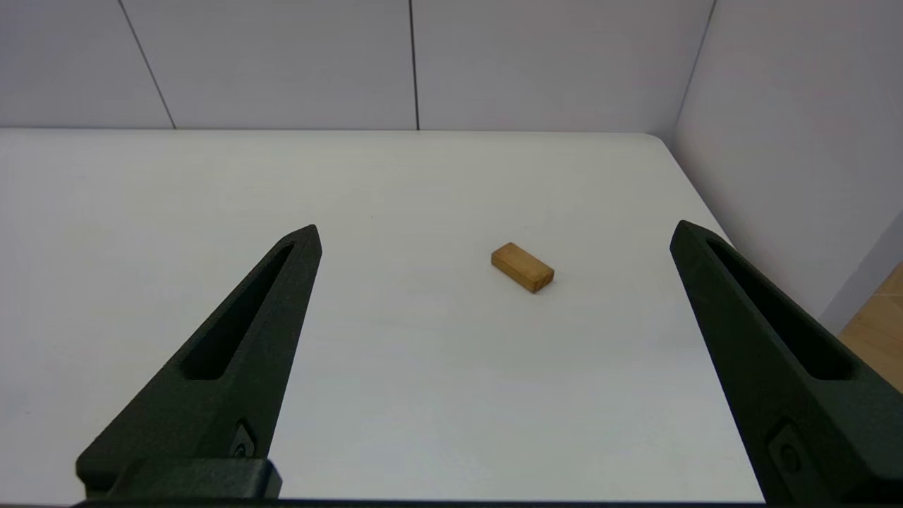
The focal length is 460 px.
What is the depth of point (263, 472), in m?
0.062
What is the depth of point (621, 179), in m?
0.590
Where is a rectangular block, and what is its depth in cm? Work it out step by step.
Location: (522, 267)
Opposite edges: (497, 250), (547, 284)
Apparent span = √((547 - 497)² + (284 - 250)²) = 60 px
Real span ≈ 6.2 cm
Depth = focal length · real span / apparent span = 460 · 6.2 / 60 = 47.5 cm
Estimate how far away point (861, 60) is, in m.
0.354
